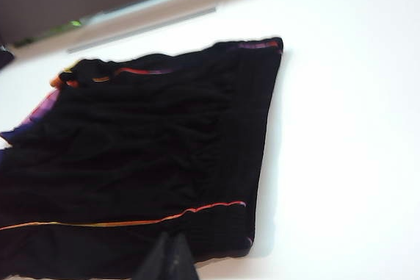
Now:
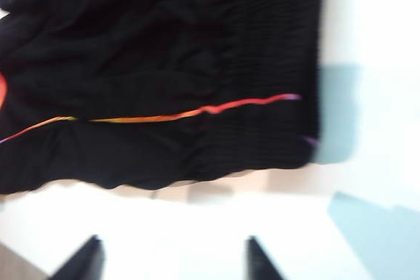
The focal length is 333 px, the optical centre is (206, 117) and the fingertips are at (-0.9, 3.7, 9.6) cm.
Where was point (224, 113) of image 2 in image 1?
[201, 212]
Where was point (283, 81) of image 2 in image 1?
[240, 196]
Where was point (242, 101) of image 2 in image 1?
[214, 204]
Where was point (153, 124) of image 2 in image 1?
[136, 227]
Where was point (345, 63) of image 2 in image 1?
[271, 203]
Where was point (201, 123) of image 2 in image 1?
[180, 222]
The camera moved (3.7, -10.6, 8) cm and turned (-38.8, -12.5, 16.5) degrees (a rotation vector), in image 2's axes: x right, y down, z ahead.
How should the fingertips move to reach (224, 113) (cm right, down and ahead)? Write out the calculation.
Match in image 1: (201, 212)
Lens distortion: small
Without the rotation = (201, 212) rotated by (38.8, 12.5, -16.5) degrees = (272, -36)
Disparity in y = -36 - 113 = -149 px
Pixels from centre = -36 - 117 = -153 px
Depth = (focal length · move down - pixels from centre · move ahead) / disparity = (333 · (-10.6) - (-153) · 8) / (-149) = (-3529.8 - (-1224)) / (-149) = -2305.8 / (-149) = 15.5 cm
Right of the camera = (x - centre x) · depth / focal length = (224 - 206) · 15.5 / 333 = 0.8 cm
Down from the camera = (y - centre y) · depth / focal length = (113 - 117) · 15.5 / 333 = -0.2 cm
From the fingertips = (right, down, depth) - fingertips = (0.8, -0.2, 15.5) - (-0.9, 3.7, 9.6) = (1.7, -3.9, 5.9) cm
If I closed now, would that point be between the fingertips? no
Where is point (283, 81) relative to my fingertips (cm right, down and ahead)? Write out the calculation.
Match in image 1: (240, 196)
Lens distortion: small
Without the rotation = (240, 196) rotated by (38.8, 12.5, -16.5) degrees = (313, -69)
Disparity in y = -69 - 81 = -150 px
Pixels from centre = -69 - 117 = -186 px
Depth = (focal length · move down - pixels from centre · move ahead) / disparity = (333 · (-10.6) - (-186) · 8) / (-150) = (-3529.8 - (-1488)) / (-150) = -2041.8 / (-150) = 13.6 cm
Right of the camera = (x - centre x) · depth / focal length = (283 - 206) · 13.6 / 333 = 3.1 cm
Down from the camera = (y - centre y) · depth / focal length = (81 - 117) · 13.6 / 333 = -1.5 cm
From the fingertips = (right, down, depth) - fingertips = (3.1, -1.5, 13.6) - (-0.9, 3.7, 9.6) = (4.0, -5.2, 4.0) cm
If I closed now, would that point be between the fingertips? no
